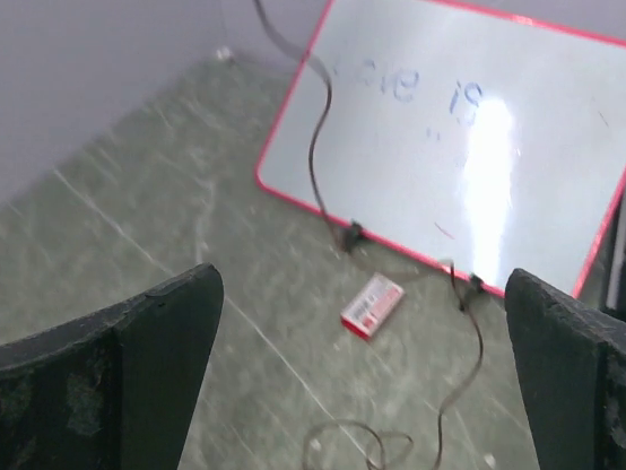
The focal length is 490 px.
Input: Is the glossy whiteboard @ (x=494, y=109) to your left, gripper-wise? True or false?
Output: False
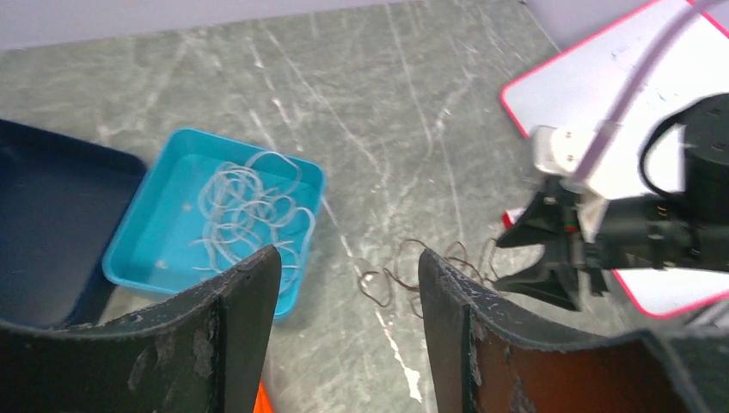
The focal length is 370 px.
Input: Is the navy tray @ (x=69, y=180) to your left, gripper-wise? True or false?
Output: True
